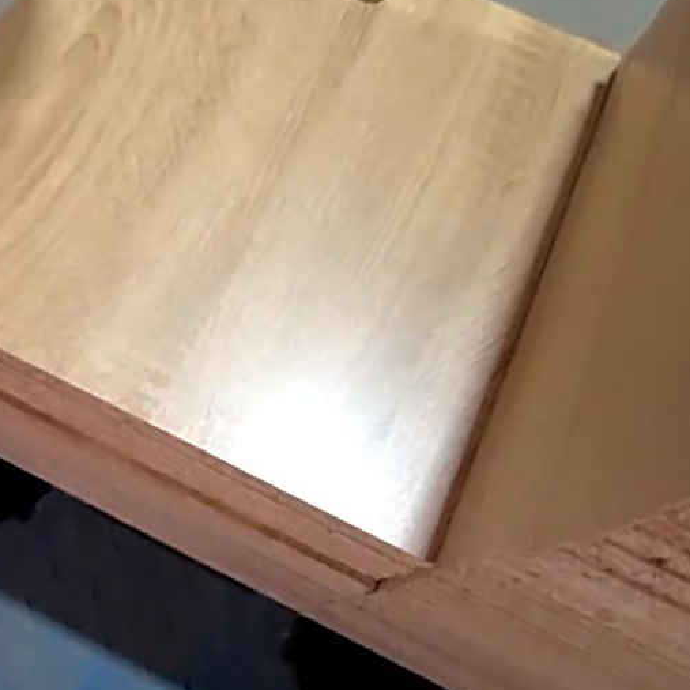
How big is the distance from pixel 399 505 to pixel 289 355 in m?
0.096

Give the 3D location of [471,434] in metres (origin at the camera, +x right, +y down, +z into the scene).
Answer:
(0.067, 0.048, 0.433)

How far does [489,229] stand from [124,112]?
9.13 inches

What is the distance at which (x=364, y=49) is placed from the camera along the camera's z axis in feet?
1.696

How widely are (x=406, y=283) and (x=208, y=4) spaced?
0.231m

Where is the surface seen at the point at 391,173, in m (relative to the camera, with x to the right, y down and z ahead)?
(0.028, -0.105, 0.485)

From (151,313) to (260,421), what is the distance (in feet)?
0.274

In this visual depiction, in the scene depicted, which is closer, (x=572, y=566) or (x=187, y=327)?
(x=572, y=566)

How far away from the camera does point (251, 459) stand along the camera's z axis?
0.402m

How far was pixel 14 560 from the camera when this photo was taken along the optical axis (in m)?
0.764

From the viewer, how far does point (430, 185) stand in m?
0.488

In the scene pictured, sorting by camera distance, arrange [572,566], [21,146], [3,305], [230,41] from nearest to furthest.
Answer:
[572,566], [3,305], [21,146], [230,41]

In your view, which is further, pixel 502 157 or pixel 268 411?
pixel 502 157

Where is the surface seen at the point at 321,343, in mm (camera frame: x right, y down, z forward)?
(-13, -1, 435)

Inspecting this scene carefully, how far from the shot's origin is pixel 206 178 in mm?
457

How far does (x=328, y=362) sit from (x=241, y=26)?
0.781ft

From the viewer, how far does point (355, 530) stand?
16.01 inches

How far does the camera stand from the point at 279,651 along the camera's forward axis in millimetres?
773

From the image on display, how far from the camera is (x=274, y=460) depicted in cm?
40.4

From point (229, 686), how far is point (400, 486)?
1.474ft

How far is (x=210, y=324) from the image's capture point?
1.391 ft

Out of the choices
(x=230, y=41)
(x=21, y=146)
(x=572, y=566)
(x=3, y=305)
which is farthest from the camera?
(x=230, y=41)

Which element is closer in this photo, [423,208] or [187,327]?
[187,327]
